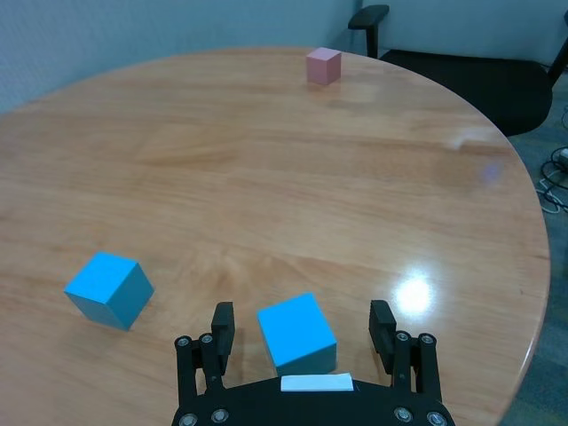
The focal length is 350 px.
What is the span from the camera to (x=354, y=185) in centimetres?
27.9

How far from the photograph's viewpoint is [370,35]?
1.14m

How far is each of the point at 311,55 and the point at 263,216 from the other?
0.791 ft

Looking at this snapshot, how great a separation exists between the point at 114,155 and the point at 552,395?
1053mm

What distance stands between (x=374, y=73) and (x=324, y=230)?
10.58 inches

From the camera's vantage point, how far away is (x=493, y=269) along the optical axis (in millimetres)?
211

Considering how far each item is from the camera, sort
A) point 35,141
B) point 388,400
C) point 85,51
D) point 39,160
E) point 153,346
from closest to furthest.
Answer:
point 388,400 → point 153,346 → point 39,160 → point 35,141 → point 85,51

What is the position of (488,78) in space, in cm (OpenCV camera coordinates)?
(64.4, -42.6, 106.5)

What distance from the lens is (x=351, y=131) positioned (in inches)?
13.21

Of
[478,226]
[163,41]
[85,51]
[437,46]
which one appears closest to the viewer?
[478,226]

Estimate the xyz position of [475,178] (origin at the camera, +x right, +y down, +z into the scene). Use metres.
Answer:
(0.153, -0.030, 0.271)

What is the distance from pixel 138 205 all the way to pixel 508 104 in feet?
3.42

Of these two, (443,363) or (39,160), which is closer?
(443,363)

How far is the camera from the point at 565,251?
109.8cm

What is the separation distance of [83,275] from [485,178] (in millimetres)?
290

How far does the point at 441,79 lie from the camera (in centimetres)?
109.0

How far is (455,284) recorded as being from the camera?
0.21 m

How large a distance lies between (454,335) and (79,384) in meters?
0.20

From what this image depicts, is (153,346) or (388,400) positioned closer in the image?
(388,400)

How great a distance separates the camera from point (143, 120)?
0.40 m

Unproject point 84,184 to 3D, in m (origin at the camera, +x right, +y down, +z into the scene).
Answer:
(-0.178, -0.030, 0.316)

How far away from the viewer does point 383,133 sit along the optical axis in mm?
329

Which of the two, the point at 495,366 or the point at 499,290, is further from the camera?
the point at 499,290
